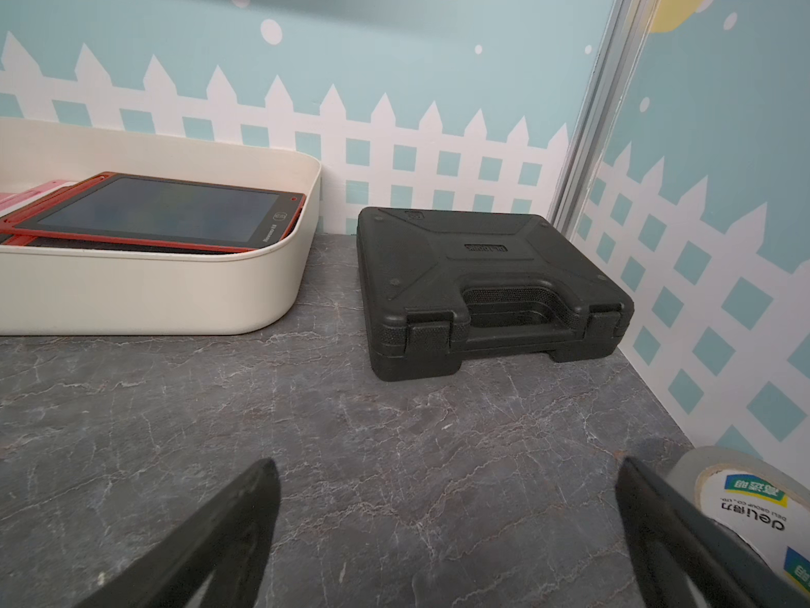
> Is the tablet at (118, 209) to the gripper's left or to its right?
left
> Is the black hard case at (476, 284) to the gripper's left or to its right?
right
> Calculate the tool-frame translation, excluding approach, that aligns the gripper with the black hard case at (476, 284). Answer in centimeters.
right: 2.0 / down: 4.0
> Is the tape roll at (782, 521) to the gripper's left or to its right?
right
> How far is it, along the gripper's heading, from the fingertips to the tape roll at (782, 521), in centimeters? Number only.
6.4
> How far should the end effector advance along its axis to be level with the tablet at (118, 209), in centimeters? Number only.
27.7
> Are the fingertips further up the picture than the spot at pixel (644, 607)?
yes
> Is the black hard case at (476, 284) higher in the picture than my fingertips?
yes
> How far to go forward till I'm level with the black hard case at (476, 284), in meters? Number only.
0.206
